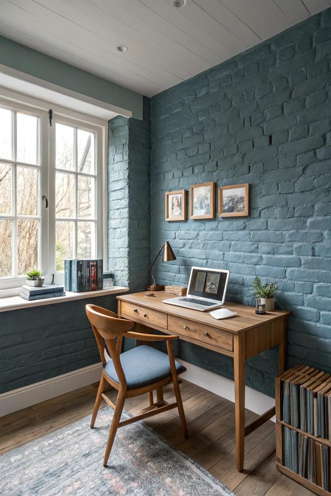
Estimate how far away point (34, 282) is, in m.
2.359
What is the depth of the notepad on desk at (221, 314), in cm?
188.7
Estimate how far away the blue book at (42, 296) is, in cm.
230.1
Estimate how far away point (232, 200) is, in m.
2.275
